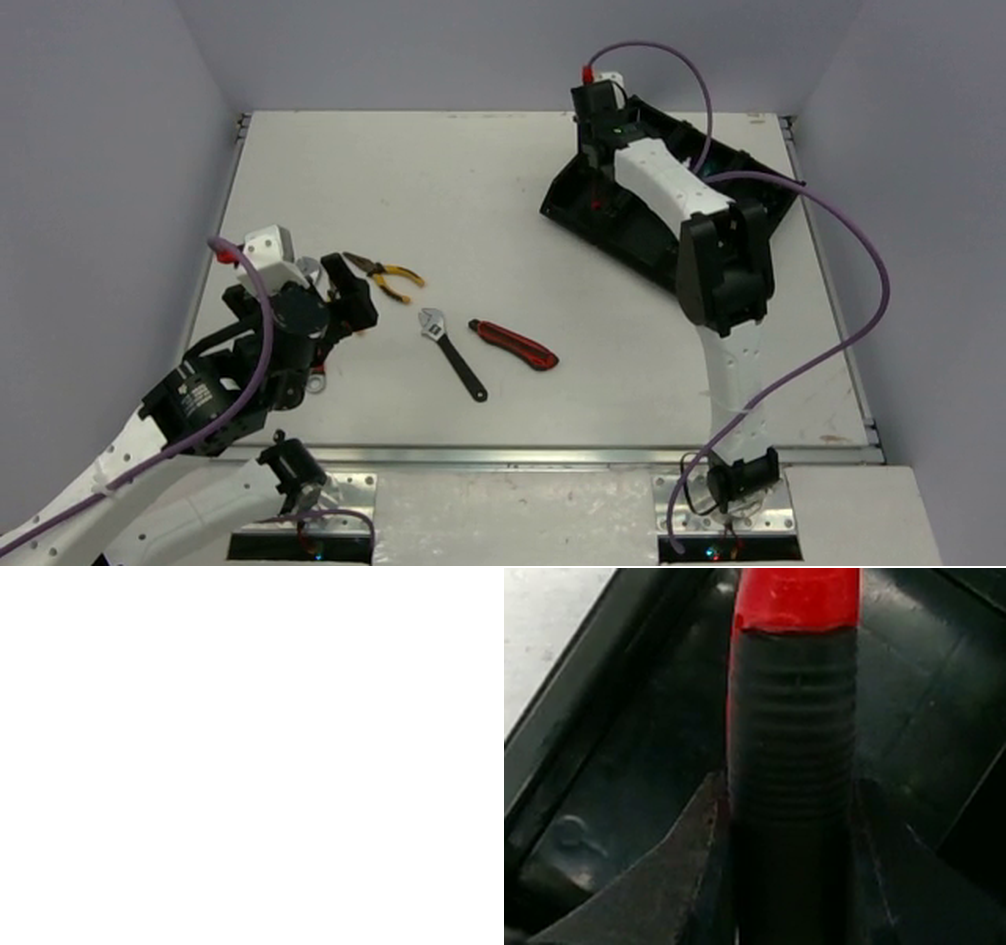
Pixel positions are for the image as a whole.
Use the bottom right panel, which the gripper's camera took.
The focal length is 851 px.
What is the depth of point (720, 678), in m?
0.24
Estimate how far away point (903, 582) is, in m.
0.24
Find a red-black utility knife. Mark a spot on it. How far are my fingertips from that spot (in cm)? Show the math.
Where the fingertips would meet: at (785, 800), depth ≈ 14.9 cm
Red-black utility knife: at (791, 705), depth ≈ 11.2 cm
Forward = object depth - fingertip depth = 11.2 - 14.9 = -3.7 cm
Right of the fingertips ≈ 0.1 cm
Down from the fingertips ≈ -1.8 cm
Straight-line distance = sqrt(forward^2 + right^2 + down^2) = sqrt((-3.7)^2 + 0.1^2 + (-1.8)^2) = 4.1 cm
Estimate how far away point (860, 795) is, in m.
0.13
